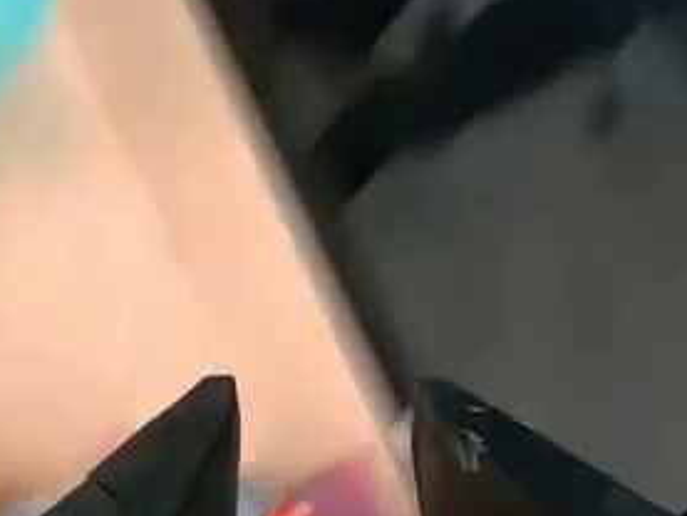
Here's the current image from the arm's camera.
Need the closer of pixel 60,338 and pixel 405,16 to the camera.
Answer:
pixel 60,338
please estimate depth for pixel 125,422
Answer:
10.5 inches
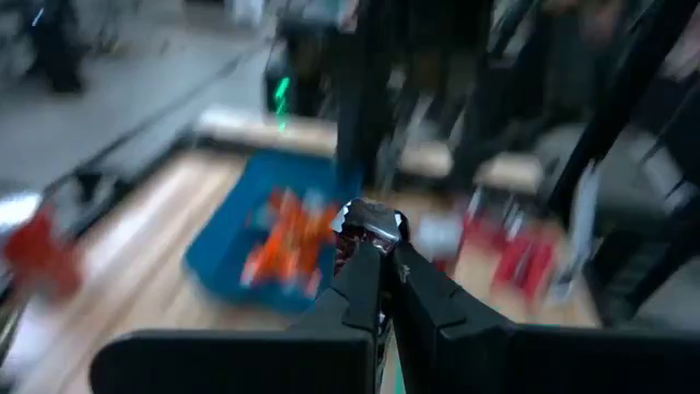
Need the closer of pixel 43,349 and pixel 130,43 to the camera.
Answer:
pixel 43,349
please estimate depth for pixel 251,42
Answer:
170.1 inches
